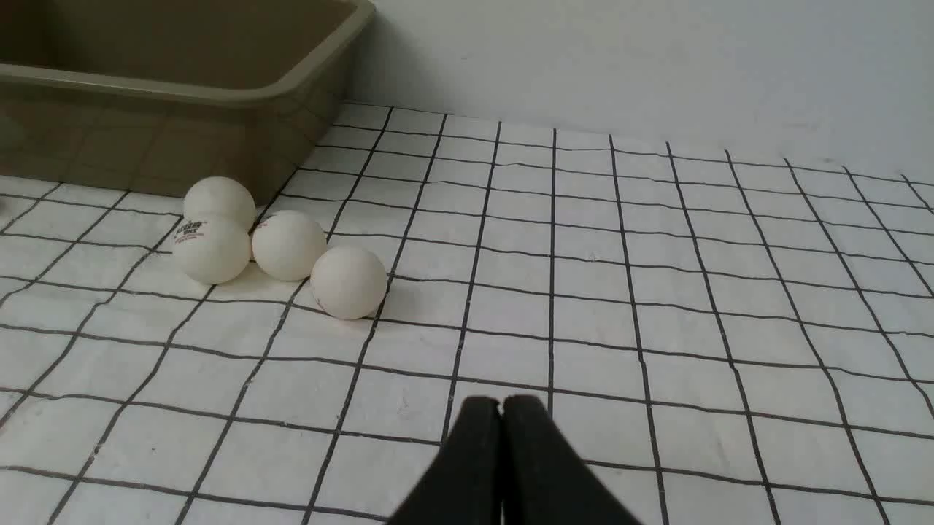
(1) For a two-finger grasp, how wide is the ball at column 348, row 274, in millimeters? A rough figure will do. Leave out the unit.
Solution: 39
(2) Depth estimate for the ball at column 348, row 274, please. (in millimeters) A rough figure will do. Leave out the unit.
Solution: 342
